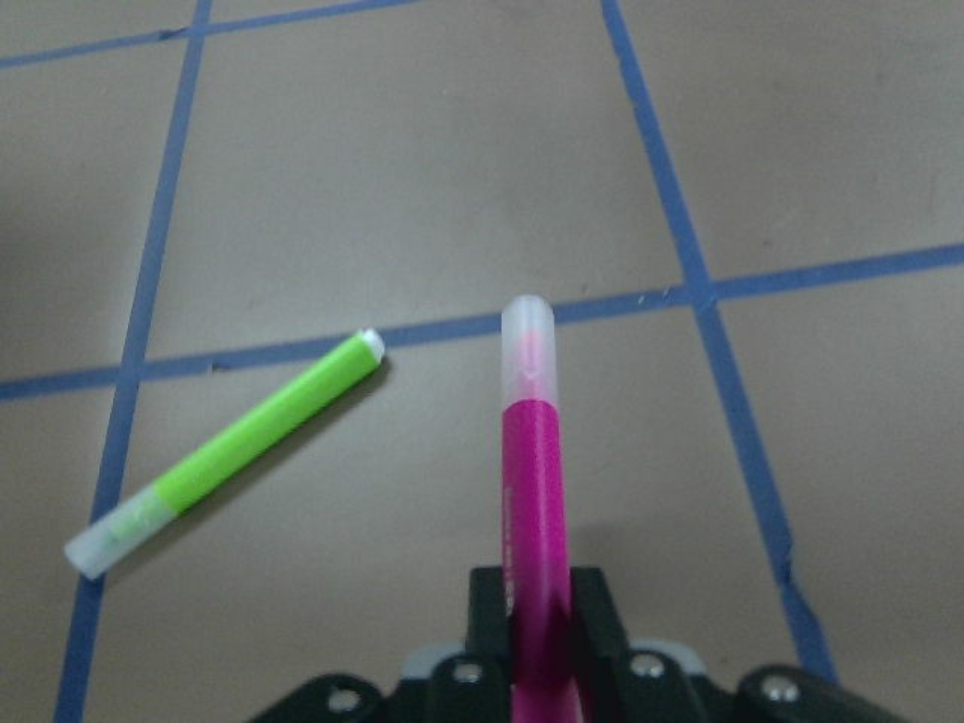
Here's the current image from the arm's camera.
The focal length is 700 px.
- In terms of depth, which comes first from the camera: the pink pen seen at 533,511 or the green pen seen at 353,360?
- the pink pen
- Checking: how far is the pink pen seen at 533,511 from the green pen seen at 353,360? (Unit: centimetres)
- 13cm
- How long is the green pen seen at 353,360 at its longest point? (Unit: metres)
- 0.13m
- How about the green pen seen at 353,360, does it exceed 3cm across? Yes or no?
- no
